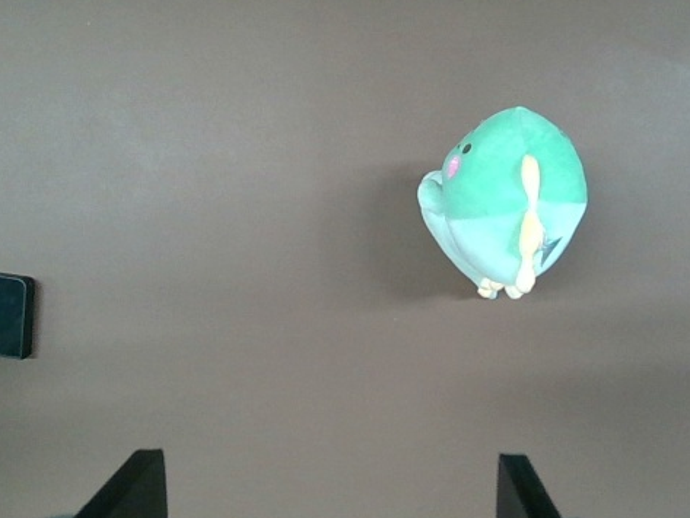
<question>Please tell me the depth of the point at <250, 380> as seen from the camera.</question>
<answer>Along the camera's viewing axis, the point at <250, 380> is 59 centimetres out.</answer>
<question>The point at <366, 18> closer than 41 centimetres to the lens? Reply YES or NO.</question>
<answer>NO</answer>
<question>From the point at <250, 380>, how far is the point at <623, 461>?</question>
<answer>Straight-line distance, the point at <250, 380> to the point at <623, 461>: 39 centimetres.</answer>
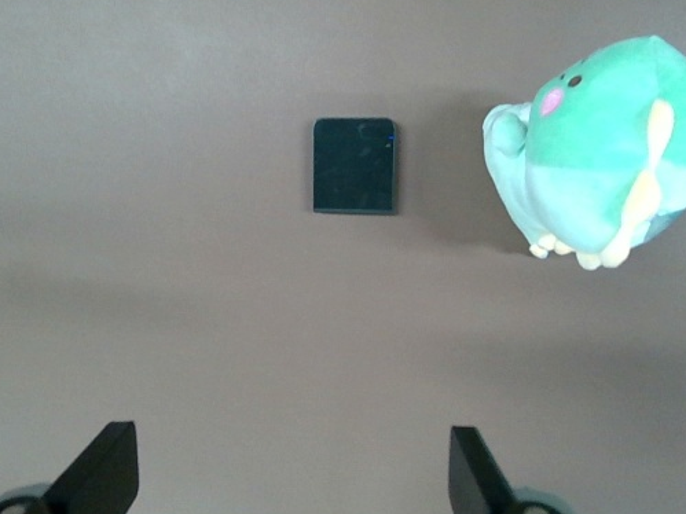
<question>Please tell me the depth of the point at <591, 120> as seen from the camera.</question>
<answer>Along the camera's viewing axis, the point at <591, 120> is 30 centimetres out.</answer>
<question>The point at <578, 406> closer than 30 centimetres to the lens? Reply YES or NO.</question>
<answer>NO</answer>
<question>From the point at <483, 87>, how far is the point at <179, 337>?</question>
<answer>Straight-line distance, the point at <483, 87> to the point at <179, 337>: 37 centimetres.</answer>
